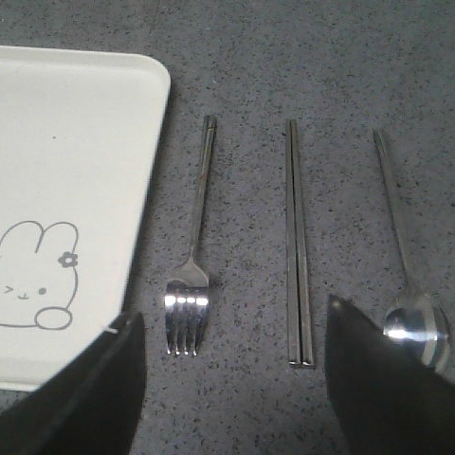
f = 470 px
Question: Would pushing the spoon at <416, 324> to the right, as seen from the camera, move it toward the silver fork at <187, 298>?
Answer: no

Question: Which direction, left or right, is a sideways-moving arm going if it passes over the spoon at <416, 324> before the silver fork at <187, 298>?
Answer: left

